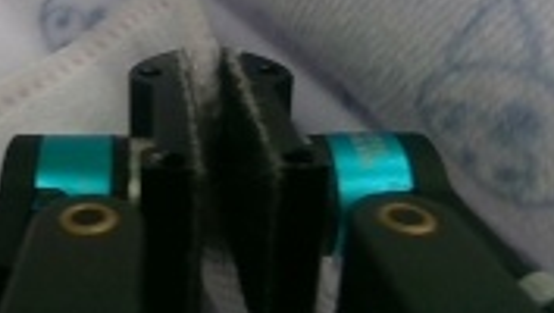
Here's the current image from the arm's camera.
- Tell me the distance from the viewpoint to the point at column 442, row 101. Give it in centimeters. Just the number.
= 10.2
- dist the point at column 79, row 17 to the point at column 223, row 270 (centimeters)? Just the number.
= 5.1
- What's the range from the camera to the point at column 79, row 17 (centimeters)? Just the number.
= 11.3
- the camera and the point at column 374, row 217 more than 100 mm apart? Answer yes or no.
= No
